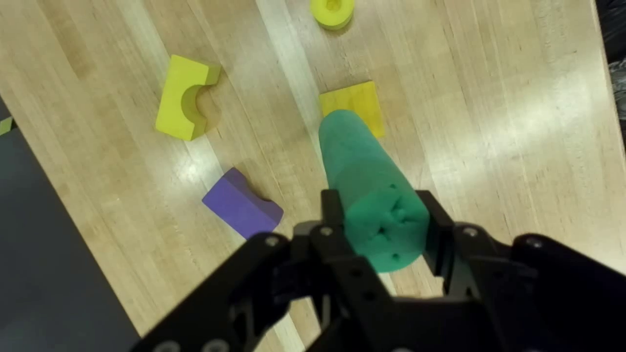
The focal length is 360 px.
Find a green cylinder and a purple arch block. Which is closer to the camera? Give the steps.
Green cylinder: pixel (374, 188), depth ≈ 14.1 cm
Purple arch block: pixel (239, 204), depth ≈ 36.5 cm
Compare the depths: 14.1 < 36.5
Closer: green cylinder
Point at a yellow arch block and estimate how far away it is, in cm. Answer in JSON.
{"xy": [172, 100], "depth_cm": 34.2}
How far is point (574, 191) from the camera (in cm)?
37.0
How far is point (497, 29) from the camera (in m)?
0.34
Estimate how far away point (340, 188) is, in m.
0.16
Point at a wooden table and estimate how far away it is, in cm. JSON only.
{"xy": [107, 146], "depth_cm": 40.3}
